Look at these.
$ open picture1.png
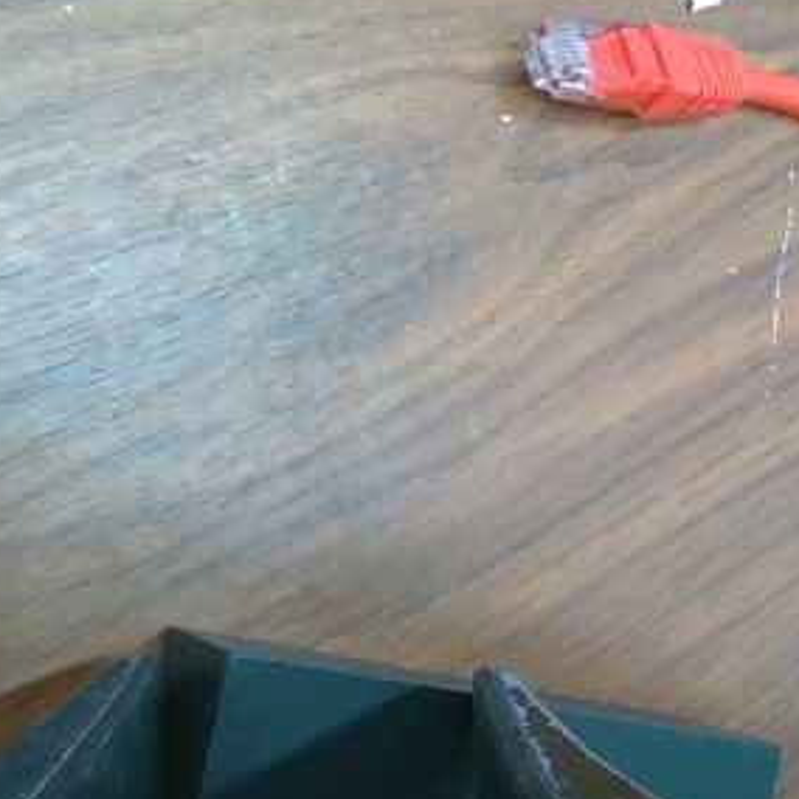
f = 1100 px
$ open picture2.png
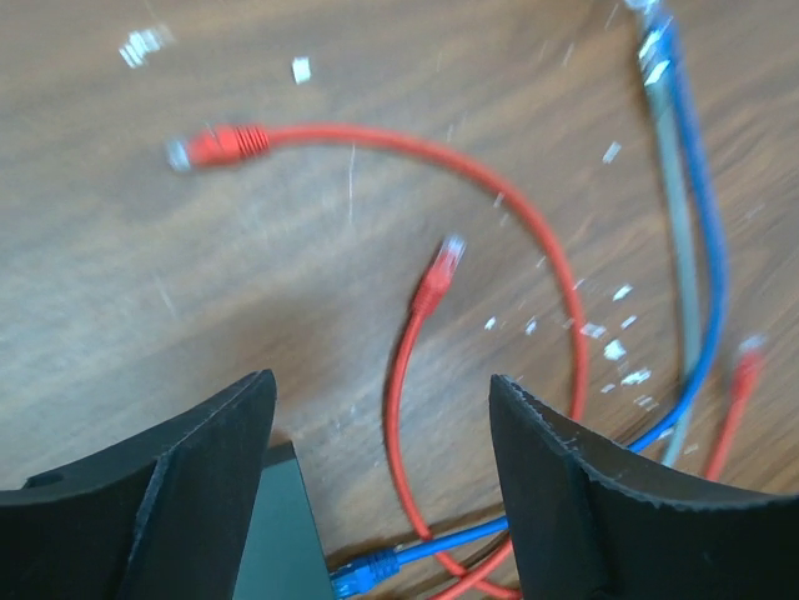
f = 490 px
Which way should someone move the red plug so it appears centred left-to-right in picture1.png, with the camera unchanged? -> Left.
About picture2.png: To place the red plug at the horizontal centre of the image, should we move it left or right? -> Right.
